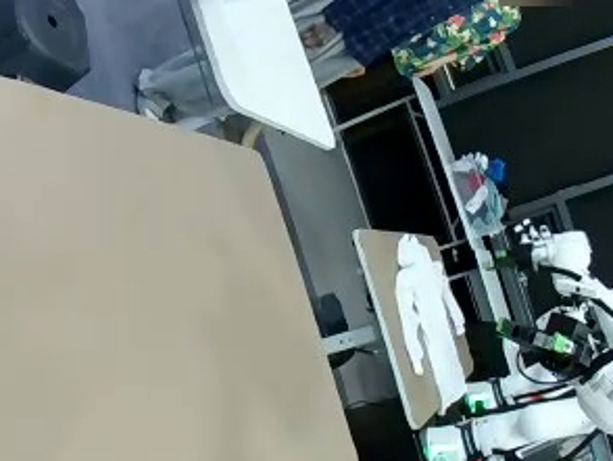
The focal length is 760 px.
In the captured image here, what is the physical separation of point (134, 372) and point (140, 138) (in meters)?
0.325

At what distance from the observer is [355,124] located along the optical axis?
4522 millimetres

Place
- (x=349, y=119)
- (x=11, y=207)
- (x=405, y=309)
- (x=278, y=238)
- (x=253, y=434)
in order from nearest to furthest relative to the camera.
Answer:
1. (x=11, y=207)
2. (x=253, y=434)
3. (x=278, y=238)
4. (x=405, y=309)
5. (x=349, y=119)

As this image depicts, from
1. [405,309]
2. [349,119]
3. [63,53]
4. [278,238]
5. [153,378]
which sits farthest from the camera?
[349,119]

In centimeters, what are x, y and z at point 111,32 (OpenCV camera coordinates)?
(-73.0, -77.2, 278.1)

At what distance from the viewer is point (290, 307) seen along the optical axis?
1.208 m

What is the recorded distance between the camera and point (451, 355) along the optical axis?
8.580ft

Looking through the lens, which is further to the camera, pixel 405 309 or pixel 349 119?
pixel 349 119

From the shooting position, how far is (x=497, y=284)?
14.370ft

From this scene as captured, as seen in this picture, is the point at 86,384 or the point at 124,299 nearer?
the point at 86,384

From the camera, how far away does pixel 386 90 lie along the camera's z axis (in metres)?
4.403

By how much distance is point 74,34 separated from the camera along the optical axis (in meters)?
1.757

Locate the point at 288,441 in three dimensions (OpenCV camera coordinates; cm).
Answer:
(-2.3, 29.7, 104.4)

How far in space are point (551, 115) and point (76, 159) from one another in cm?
394.1

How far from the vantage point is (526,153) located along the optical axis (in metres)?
4.382

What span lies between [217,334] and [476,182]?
11.626 ft

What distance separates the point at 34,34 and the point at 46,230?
106.2 cm

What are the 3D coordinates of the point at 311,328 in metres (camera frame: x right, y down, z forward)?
(0.010, 0.164, 1.268)

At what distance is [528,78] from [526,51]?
6.36 inches

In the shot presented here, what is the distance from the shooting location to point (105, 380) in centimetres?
71.6

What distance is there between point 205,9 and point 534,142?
132.99 inches

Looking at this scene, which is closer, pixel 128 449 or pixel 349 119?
pixel 128 449

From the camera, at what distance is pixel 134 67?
2.850 m
